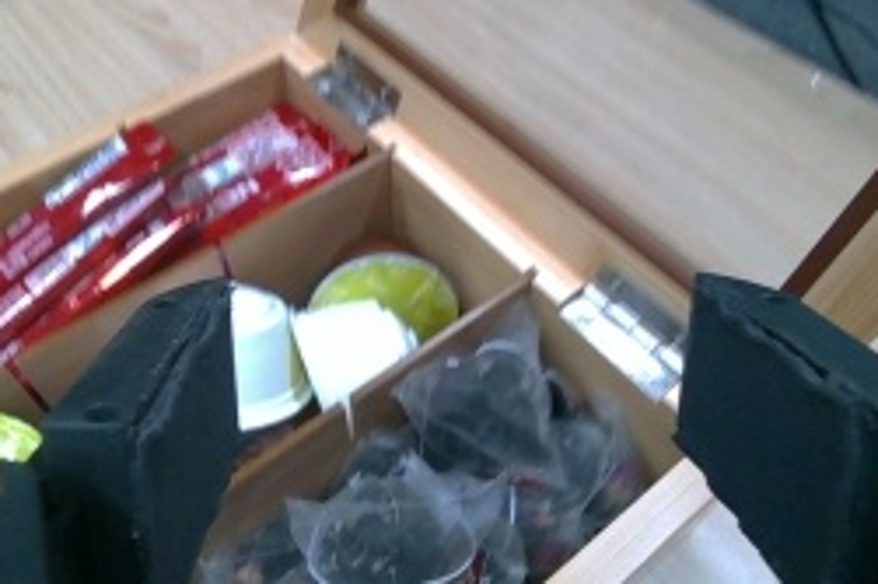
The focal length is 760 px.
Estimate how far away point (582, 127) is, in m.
0.238
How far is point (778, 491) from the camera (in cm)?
7.8
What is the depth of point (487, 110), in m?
0.253
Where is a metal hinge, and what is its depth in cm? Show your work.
Position in the image: (624, 323)
Opposite edges: (609, 355), (656, 303)
Size in pixels = √((656 - 609)² + (355 - 303)²) = 70 px
Actual size ≈ 2.0 cm
Depth = focal length · actual size / size in pixels = 760 · 2.0 / 70 = 21.7 cm
